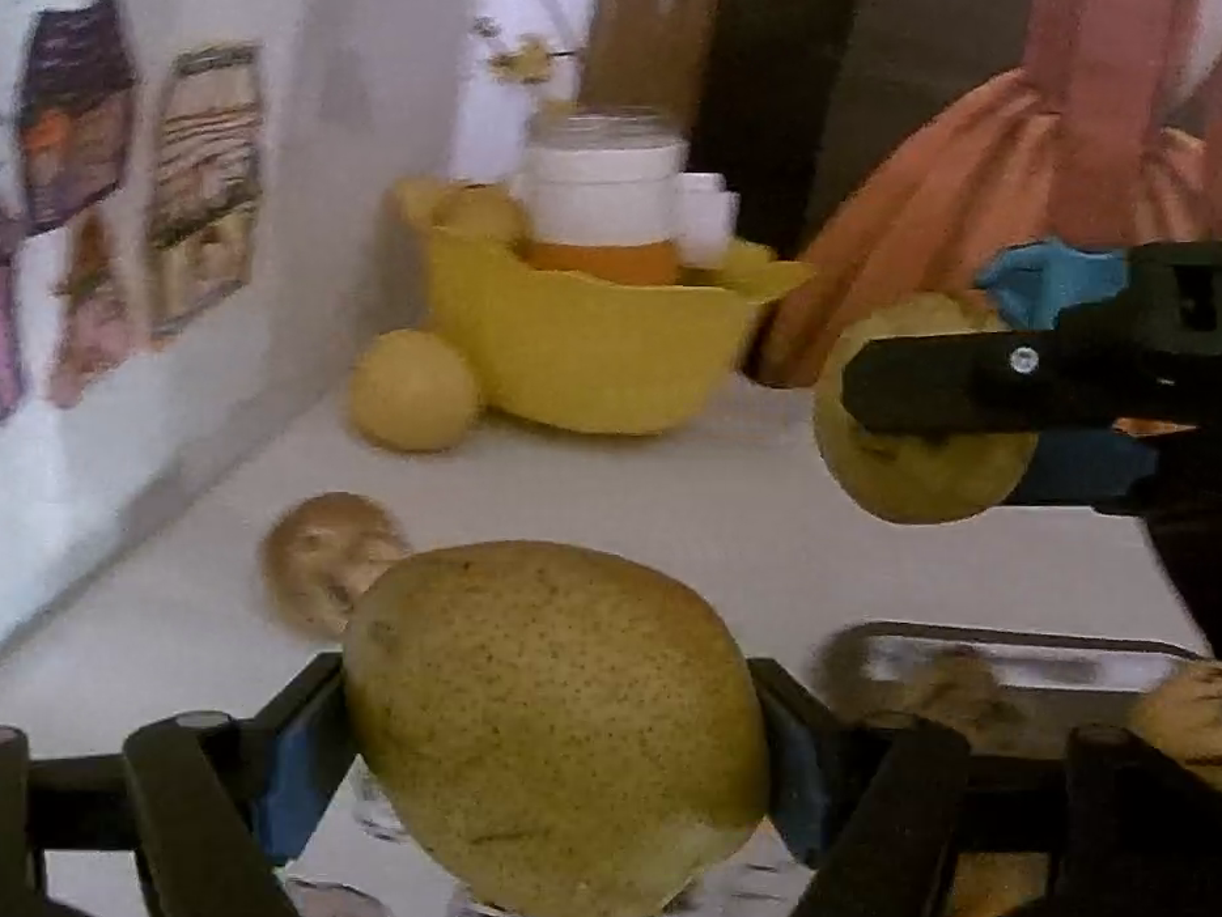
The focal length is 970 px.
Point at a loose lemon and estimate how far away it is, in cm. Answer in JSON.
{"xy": [410, 386], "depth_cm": 43.8}
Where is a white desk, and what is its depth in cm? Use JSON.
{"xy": [669, 530], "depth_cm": 43.8}
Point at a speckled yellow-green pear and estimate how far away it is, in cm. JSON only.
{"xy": [558, 733], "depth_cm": 11.2}
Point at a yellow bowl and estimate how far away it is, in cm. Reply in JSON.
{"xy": [603, 353], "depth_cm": 45.6}
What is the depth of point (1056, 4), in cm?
66.8
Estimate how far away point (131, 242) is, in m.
0.285
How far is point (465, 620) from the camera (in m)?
0.124
